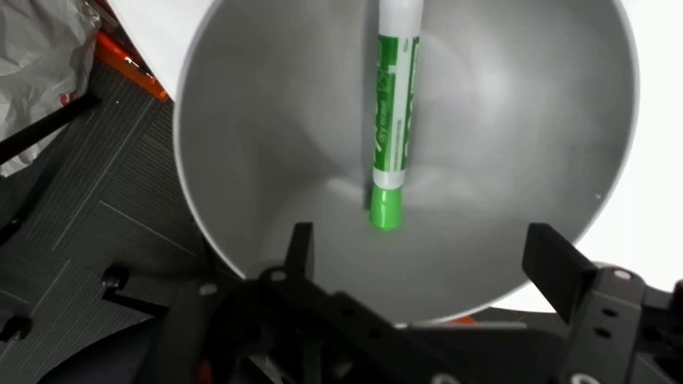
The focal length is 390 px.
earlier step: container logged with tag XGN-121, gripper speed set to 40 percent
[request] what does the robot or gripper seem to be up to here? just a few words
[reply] picking up or placing a marker
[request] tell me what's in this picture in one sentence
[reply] a gripper is held over a big round grey container with a green and white marker inside, and there's a dark carpeted floor off to the left.
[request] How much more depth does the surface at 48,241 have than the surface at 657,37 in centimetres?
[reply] Approx. 97.4 cm
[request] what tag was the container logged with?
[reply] the container was logged with tag XGN-121.
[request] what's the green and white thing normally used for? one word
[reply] writing
